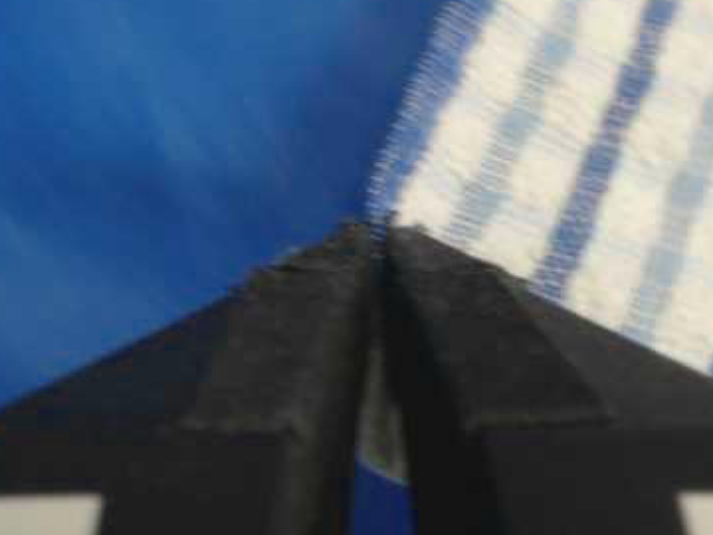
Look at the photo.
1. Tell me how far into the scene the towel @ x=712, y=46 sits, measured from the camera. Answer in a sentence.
The range from the camera to the towel @ x=712, y=46 is 184 mm.
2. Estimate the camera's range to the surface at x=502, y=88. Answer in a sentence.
The distance between the camera and the surface at x=502, y=88 comes out to 180 mm.
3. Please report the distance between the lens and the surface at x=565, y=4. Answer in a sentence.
From the viewpoint of this photo, the surface at x=565, y=4 is 183 mm away.
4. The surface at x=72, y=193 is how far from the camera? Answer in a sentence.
From where the picture was taken, the surface at x=72, y=193 is about 182 mm away.
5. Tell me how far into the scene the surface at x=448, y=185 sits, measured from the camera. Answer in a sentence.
From the viewpoint of this photo, the surface at x=448, y=185 is 178 mm away.
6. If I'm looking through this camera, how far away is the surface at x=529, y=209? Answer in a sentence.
The surface at x=529, y=209 appears at a camera distance of 179 mm.
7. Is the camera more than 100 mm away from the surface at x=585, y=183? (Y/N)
Y
